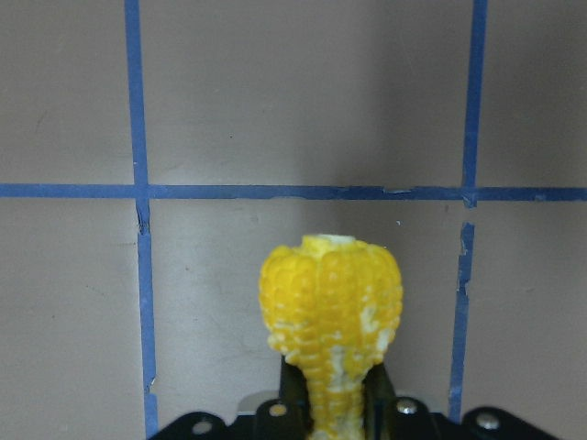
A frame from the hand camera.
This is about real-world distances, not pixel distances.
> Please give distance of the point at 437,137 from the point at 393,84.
Approx. 0.049 m
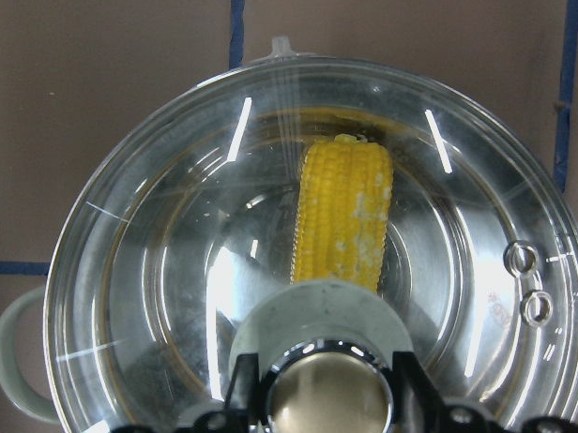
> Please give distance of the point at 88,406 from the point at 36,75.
Approx. 0.240 m
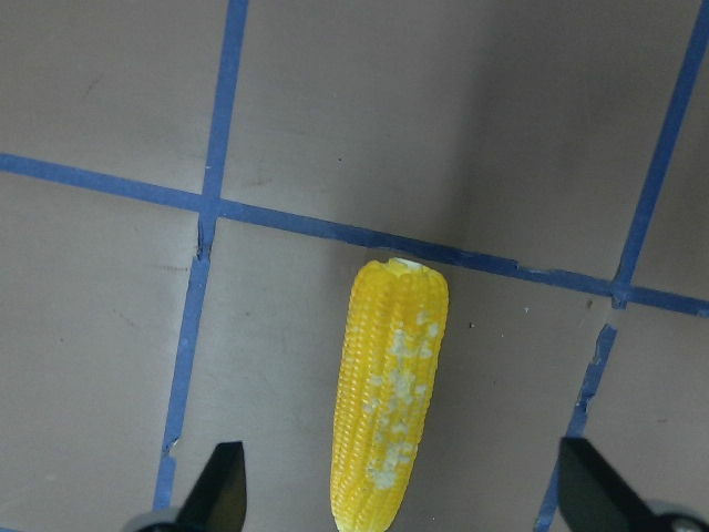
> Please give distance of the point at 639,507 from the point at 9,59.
Approx. 0.328 m
